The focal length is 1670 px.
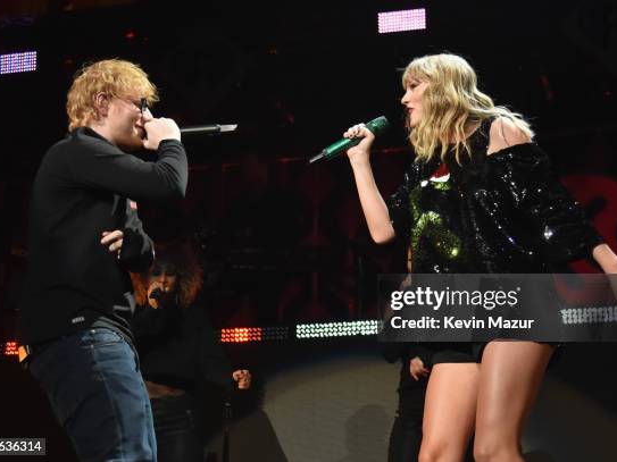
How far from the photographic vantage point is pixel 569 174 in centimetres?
1398

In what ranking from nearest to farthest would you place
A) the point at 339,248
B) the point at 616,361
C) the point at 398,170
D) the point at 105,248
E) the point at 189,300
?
the point at 105,248
the point at 616,361
the point at 189,300
the point at 339,248
the point at 398,170

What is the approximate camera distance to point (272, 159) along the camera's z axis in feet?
43.2

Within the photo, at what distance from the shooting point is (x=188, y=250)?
9.86 metres

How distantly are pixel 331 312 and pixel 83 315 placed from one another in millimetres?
10895

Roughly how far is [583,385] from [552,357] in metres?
2.73

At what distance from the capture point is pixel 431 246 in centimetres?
496

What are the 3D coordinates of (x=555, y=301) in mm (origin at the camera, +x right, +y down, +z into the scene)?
(681, 195, 4619)

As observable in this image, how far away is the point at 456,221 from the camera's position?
4870 mm

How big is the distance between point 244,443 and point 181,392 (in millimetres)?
427

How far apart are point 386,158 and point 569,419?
324 inches

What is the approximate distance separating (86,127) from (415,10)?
6.47 meters

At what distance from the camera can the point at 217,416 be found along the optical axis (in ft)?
28.3

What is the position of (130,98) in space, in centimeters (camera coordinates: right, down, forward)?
(-51, -38, 478)

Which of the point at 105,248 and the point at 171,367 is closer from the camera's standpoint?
the point at 105,248

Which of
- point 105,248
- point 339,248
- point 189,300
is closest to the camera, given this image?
point 105,248

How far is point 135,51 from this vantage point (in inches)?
476

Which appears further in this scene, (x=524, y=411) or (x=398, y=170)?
(x=398, y=170)

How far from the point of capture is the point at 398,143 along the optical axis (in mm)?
13076

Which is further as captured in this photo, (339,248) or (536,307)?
(339,248)

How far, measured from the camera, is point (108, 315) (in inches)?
164

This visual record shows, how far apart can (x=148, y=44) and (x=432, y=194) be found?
286 inches

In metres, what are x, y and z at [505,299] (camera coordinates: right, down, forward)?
(0.55, 0.19, 4.64)
